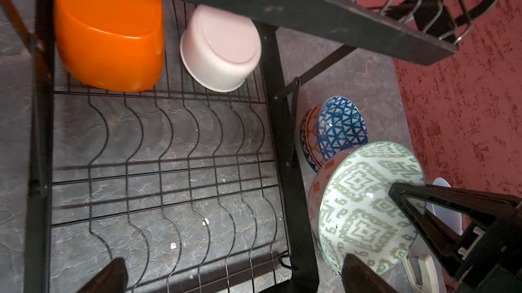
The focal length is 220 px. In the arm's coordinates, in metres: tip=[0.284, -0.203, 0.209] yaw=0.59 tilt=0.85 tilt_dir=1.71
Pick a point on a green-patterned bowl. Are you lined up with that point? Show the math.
Green-patterned bowl: pixel (362, 226)
Going straight down, the gripper lands at: (159, 232)
Error right in the image ≈ 0.190 m
Error up in the image ≈ 0.007 m
Image right, in the arm's axes = (cos(yaw), sin(yaw)) = (cos(0.59), sin(0.59)) = (0.831, 0.556)
Image up, in the arm's axes = (-sin(yaw), cos(yaw)) = (-0.556, 0.831)
Move = error right * image right + error up * image up = 0.190 * (0.831, 0.556) + 0.007 * (-0.556, 0.831) = (0.154, 0.111) m
New position = tip + move = (0.284, -0.203) + (0.154, 0.111) = (0.438, -0.092) m
Distance to move = sqrt(0.154^2 + 0.111^2) = 0.190 m
Lined up (within 0.02 m)? 0.190 >= 0.02, so no
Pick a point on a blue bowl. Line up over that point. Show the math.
Blue bowl: pixel (341, 127)
Going straight down, the gripper lands at: (159, 232)
Error right in the image ≈ 0.272 m
Error up in the image ≈ 0.148 m
Image right, in the arm's axes = (cos(yaw), sin(yaw)) = (cos(0.59), sin(0.59)) = (0.831, 0.556)
Image up, in the arm's axes = (-sin(yaw), cos(yaw)) = (-0.556, 0.831)
Move = error right * image right + error up * image up = 0.272 * (0.831, 0.556) + 0.148 * (-0.556, 0.831) = (0.144, 0.274) m
New position = tip + move = (0.284, -0.203) + (0.144, 0.274) = (0.428, 0.071) m
Distance to move = sqrt(0.144^2 + 0.274^2) = 0.310 m
Lined up before the move (within 0.02 m)? 0.310 >= 0.02, so no
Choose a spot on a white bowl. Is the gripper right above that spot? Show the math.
White bowl: pixel (221, 40)
Going straight down, the gripper lands at: (159, 232)
Error right in the image ≈ 0.044 m
Error up in the image ≈ 0.215 m
Image right, in the arm's axes = (cos(yaw), sin(yaw)) = (cos(0.59), sin(0.59)) = (0.831, 0.556)
Image up, in the arm's axes = (-sin(yaw), cos(yaw)) = (-0.556, 0.831)
Move = error right * image right + error up * image up = 0.044 * (0.831, 0.556) + 0.215 * (-0.556, 0.831) = (-0.083, 0.203) m
New position = tip + move = (0.284, -0.203) + (-0.083, 0.203) = (0.201, 0.000) m
Distance to move = sqrt((-0.083)^2 + 0.203^2) = 0.219 m
Lined up (within 0.02 m)? 0.219 >= 0.02, so no
